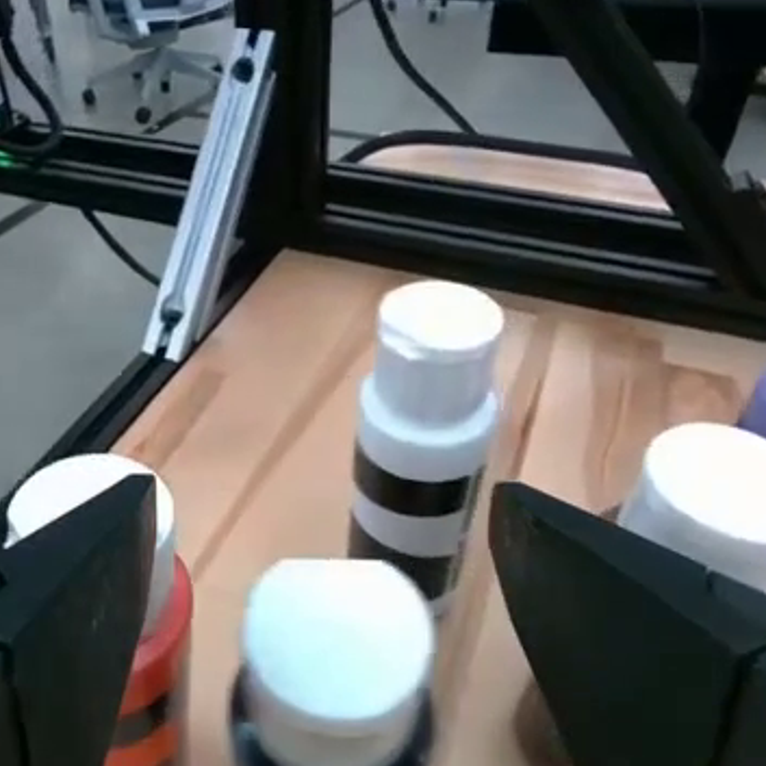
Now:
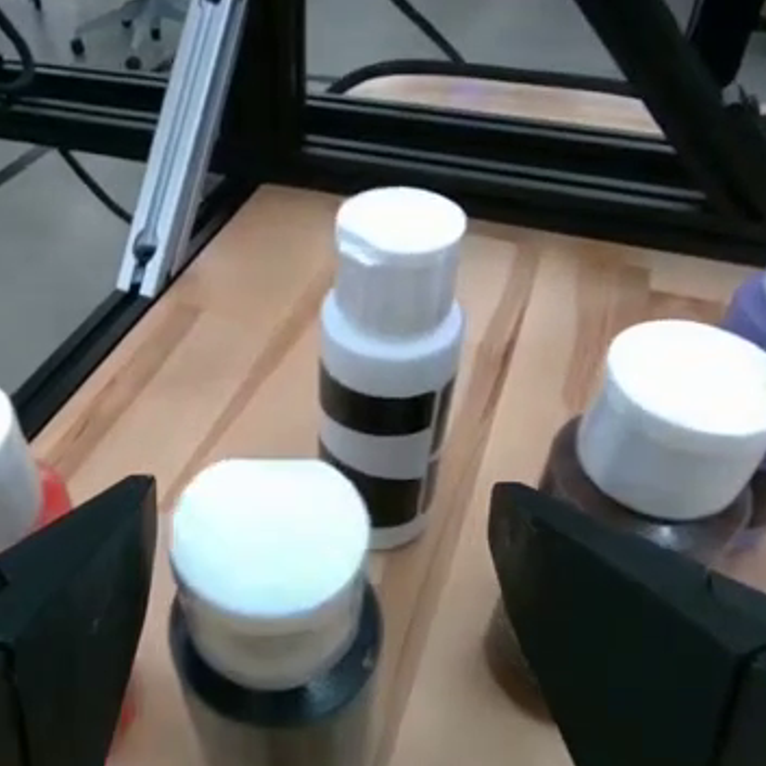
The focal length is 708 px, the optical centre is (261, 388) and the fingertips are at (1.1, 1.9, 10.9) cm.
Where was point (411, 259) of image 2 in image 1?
[451, 355]
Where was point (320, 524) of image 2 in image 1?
[387, 625]
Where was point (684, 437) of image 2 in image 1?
[724, 543]
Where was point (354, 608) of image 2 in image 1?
[414, 714]
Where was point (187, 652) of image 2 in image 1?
[252, 747]
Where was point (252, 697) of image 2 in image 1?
out of view
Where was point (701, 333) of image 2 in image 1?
[736, 437]
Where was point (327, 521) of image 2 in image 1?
[395, 622]
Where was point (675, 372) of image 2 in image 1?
[717, 474]
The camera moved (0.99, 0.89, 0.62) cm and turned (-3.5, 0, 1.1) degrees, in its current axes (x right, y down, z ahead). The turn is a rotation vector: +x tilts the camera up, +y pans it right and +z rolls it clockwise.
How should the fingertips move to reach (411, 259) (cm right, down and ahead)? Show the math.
In image 1: (451, 355)
Lens distortion: small
Corrected for the turn = (451, 355) rotated by (3.5, 0, -1.1) degrees = (451, 308)
Shift in y = 308 − 259 = 49 px
Pixels from centre = 308 − 388 = -80 px
Depth = (focal length × move down − pixels from centre × move ahead) ÷ shift = (708 × 0.89 − (-80) × 0.62) ÷ 49 = (630.12 − (-49.6)) ÷ 49 = 679.72 ÷ 49 = 13.9 cm
Right of the camera = (x − centre x) × depth ÷ focal length = (411 − 261) × 13.9 ÷ 708 = 2.9 cm
Down from the camera = (y − centre y) × depth ÷ focal length = (259 − 388) × 13.9 ÷ 708 = -2.5 cm
Offset = (right, down, depth) − fingertips = (2.9, -2.5, 13.9) − (1.1, 1.9, 10.9) = (1.8, -4.4, 3.0) cm
Would the fingertips close on that exact spot? no
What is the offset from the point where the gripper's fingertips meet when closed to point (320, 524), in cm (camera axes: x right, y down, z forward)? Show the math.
In image 1: (387, 625)
Lens distortion: small
Corrected for the turn = (387, 625) rotated by (3.5, 0, -1.1) degrees = (389, 575)
Shift in x = 389 − 320 = 69 px
Pixels from centre = 389 − 261 = 128 px
Depth = (focal length × move right − pixels from centre × move ahead) ÷ shift = (708 × 0.99 − 128 × 0.62) ÷ 69 = (700.92 − 79.36) ÷ 69 = 621.56 ÷ 69 = 9.0 cm
Right of the camera = (x − centre x) × depth ÷ focal length = (320 − 261) × 9.0 ÷ 708 = 0.8 cm
Down from the camera = (y − centre y) × depth ÷ focal length = (524 − 388) × 9.0 ÷ 708 = 1.7 cm
Offset = (right, down, depth) − fingertips = (0.8, 1.7, 9.0) − (1.1, 1.9, 10.9) = (-0.3, -0.2, -1.9) cm
Would the fingertips close on that exact spot? yes
